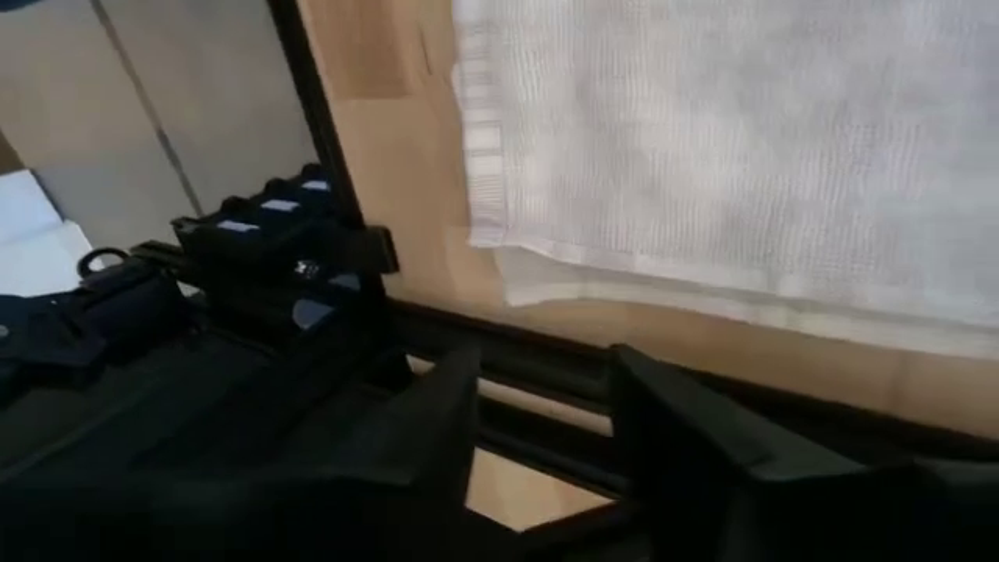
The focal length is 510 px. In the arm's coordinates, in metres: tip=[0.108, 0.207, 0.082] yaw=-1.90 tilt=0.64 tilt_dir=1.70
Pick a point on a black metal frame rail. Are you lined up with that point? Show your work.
Black metal frame rail: at (515, 367)
Going straight down, the gripper lands at: (678, 208)
Gap right in the image ~ -0.053 m
Gap up in the image ~ -0.092 m
Image right, in the arm's axes = (cos(yaw), sin(yaw)) = (cos(-1.90), sin(-1.90)) = (-0.323, -0.946)
Image up, in the arm's axes = (-sin(yaw), cos(yaw)) = (0.946, -0.323)
Move = gap right * image right + gap up * image up = -0.053 * (-0.323, -0.946) + (-0.092) * (0.946, -0.323) = (-0.070, 0.080) m
Goal = tip + move = (0.108, 0.207) + (-0.070, 0.080) = (0.038, 0.287) m
Length of the move = sqrt((-0.070)**2 + 0.080**2) = 0.106 m
Lined up (within 0.02 m)? 0.106 >= 0.02, so no
